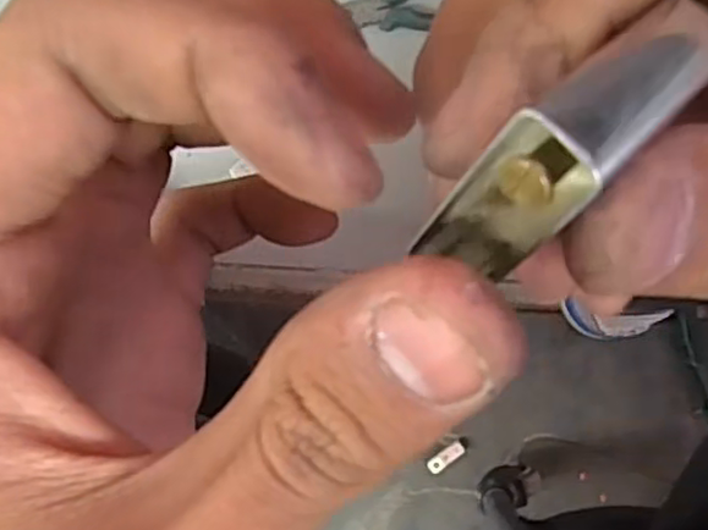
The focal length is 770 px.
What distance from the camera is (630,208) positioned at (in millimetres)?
82

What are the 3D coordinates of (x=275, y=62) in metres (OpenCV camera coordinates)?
(-0.009, -0.022, 0.085)

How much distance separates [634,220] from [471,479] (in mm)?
645

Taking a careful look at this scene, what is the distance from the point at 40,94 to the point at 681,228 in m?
0.076

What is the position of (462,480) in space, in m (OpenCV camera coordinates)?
(0.099, 0.196, 0.692)

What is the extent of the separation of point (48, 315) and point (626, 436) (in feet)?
2.177

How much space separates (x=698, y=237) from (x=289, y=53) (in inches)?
2.09

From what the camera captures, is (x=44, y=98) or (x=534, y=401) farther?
(x=534, y=401)

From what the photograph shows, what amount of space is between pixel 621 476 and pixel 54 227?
676mm

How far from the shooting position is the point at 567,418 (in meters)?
0.689

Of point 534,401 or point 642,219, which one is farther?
point 534,401

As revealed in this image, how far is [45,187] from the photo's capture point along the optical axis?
9.4 centimetres

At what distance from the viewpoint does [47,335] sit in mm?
110

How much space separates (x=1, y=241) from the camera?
0.309 feet

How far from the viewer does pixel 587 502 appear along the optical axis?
0.688 metres

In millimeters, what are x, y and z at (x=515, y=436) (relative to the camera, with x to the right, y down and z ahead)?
(146, 155, 689)

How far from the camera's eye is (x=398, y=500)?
2.301 ft

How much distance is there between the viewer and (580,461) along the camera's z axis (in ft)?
2.263

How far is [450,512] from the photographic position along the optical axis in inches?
27.33
